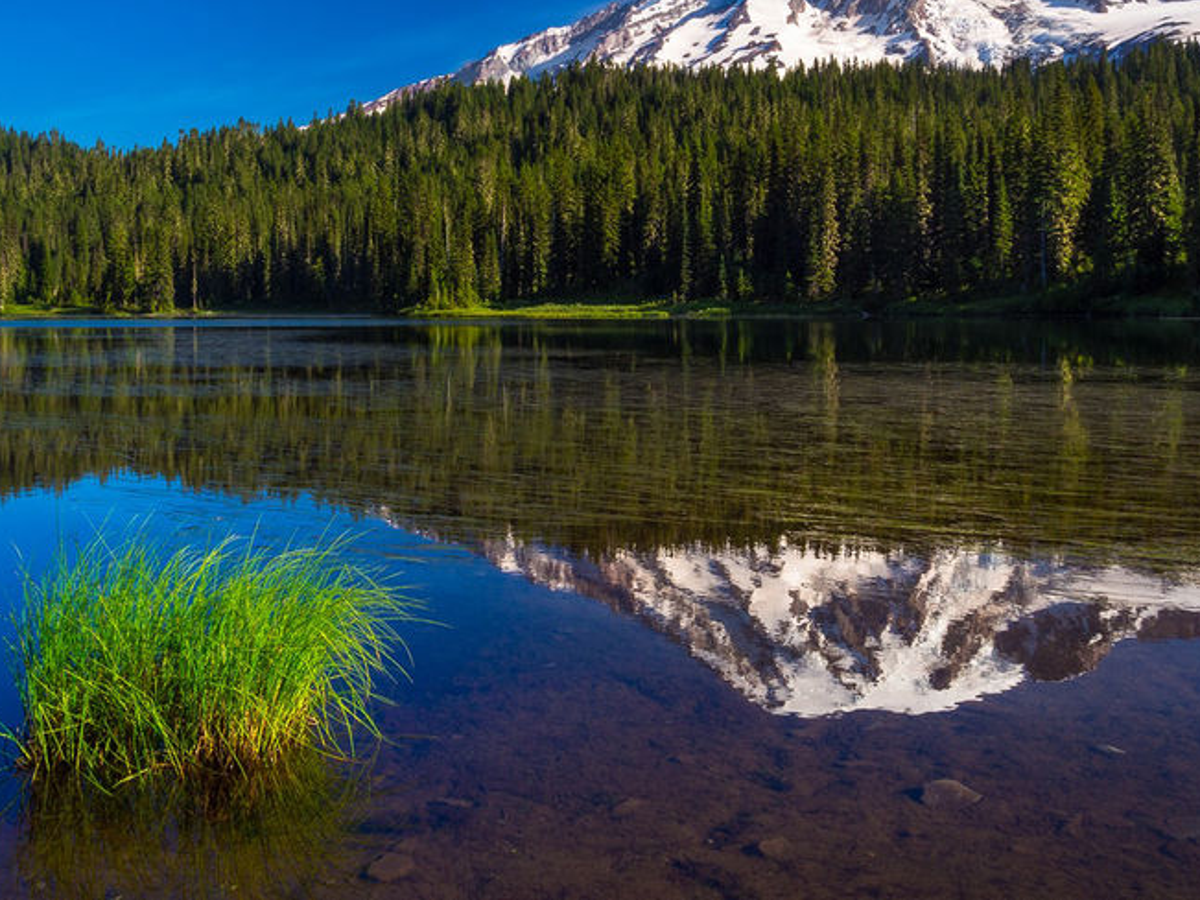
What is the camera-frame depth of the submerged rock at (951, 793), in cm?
669.9
